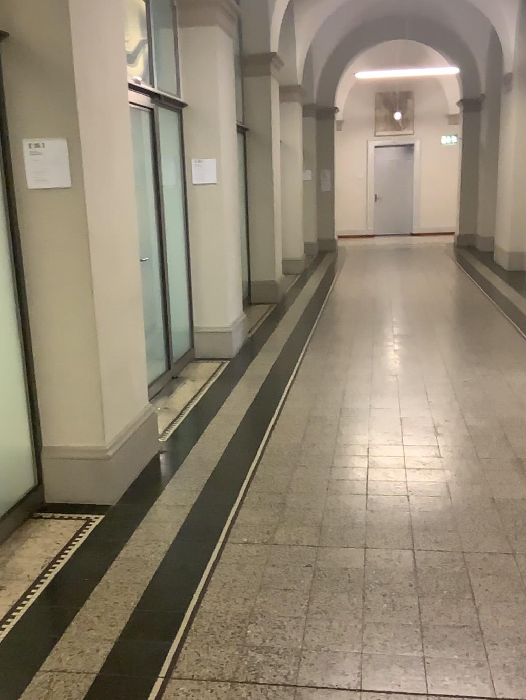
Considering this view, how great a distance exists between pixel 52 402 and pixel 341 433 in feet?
5.89

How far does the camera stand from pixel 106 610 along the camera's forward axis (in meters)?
2.98

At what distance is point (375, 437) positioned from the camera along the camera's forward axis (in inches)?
191

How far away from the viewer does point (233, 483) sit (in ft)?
13.8

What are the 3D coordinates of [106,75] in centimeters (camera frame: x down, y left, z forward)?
(-126, 72, 381)

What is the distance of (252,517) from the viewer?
149 inches

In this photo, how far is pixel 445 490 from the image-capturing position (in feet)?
13.2

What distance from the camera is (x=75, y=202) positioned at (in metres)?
3.82

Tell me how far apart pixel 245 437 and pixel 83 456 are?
1213 millimetres

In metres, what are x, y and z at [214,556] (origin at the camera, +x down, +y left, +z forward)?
(0.87, 0.20, 3.39)

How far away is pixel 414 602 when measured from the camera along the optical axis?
9.73ft

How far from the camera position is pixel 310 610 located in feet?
9.65

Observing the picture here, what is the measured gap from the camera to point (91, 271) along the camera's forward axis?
152 inches

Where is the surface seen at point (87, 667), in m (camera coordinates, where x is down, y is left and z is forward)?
(1.04, 0.57, 2.60)
